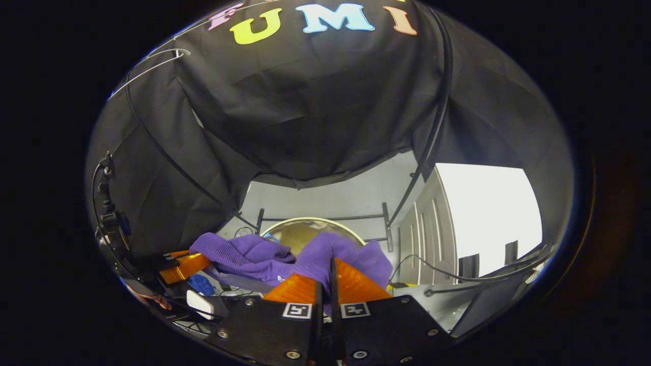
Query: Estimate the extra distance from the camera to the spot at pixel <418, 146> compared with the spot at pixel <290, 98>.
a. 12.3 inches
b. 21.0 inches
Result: a.
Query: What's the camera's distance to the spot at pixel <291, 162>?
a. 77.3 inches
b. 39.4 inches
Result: b.
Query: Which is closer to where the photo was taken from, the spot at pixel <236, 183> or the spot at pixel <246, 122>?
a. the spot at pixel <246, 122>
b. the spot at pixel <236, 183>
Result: a.
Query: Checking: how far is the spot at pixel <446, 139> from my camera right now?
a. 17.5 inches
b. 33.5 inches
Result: b.
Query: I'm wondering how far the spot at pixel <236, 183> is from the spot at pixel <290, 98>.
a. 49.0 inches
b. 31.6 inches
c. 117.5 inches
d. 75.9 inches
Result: b.
